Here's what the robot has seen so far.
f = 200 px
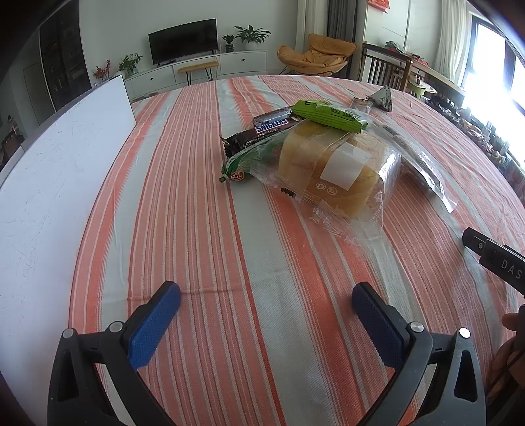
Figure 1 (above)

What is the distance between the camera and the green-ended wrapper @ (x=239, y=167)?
Around 14.7 cm
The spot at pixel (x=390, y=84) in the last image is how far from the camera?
Around 133.9 cm
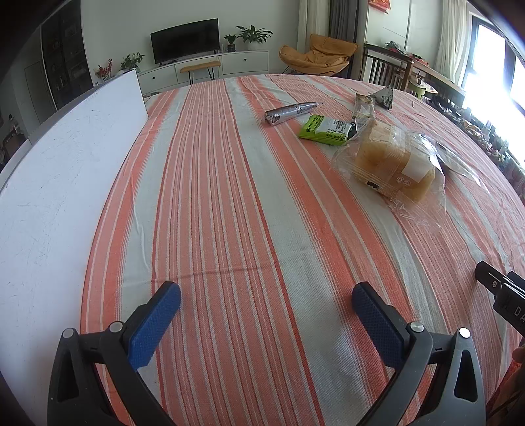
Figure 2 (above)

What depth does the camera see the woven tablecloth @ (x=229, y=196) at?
Around 15.5 cm
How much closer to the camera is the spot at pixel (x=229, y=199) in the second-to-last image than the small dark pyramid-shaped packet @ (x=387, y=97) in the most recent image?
14.0 cm
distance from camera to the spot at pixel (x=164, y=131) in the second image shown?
Around 23.2 cm
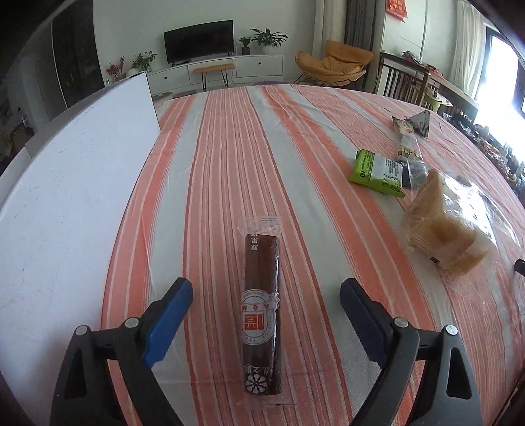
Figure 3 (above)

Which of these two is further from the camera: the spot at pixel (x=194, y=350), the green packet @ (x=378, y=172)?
The green packet @ (x=378, y=172)
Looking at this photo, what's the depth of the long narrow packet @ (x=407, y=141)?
Around 21.5 cm
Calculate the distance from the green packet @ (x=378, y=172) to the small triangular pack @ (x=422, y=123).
Around 25.2 cm
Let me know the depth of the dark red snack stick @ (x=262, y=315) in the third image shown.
Around 9.2 cm
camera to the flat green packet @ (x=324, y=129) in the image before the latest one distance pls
Around 19.6 cm
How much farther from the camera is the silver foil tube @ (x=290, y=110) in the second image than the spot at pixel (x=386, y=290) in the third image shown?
11.5 cm
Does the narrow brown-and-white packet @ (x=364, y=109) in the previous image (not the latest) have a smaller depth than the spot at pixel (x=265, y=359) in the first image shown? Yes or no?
No
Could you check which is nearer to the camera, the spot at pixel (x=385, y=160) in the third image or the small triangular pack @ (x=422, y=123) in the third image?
The spot at pixel (x=385, y=160) in the third image
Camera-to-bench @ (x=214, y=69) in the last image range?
Around 172.8 cm
